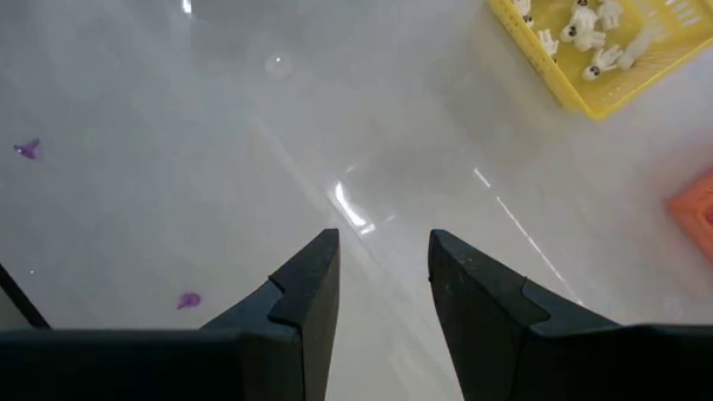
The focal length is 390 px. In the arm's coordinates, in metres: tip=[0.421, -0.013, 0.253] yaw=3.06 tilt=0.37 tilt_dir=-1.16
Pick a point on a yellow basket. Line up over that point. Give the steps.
Yellow basket: at (667, 1)
Where the gripper would land: (419, 199)
Gap right in the image ≈ 0.189 m
Gap up in the image ≈ 0.157 m
Image right, in the arm's axes = (cos(yaw), sin(yaw)) = (cos(3.06), sin(3.06)) = (-0.997, 0.082)
Image up, in the arm's axes = (-sin(yaw), cos(yaw)) = (-0.082, -0.997)
Move = gap right × image right + gap up × image up = 0.189 × (-0.997, 0.082) + 0.157 × (-0.082, -0.997) = (-0.201, -0.141) m
Goal = tip + move = (0.421, -0.013) + (-0.201, -0.141) = (0.220, -0.154) m
Distance to move = √((-0.201)² + (-0.141)²) = 0.246 m
Already lined up (within 0.02 m)? 0.246 ≥ 0.02, so no
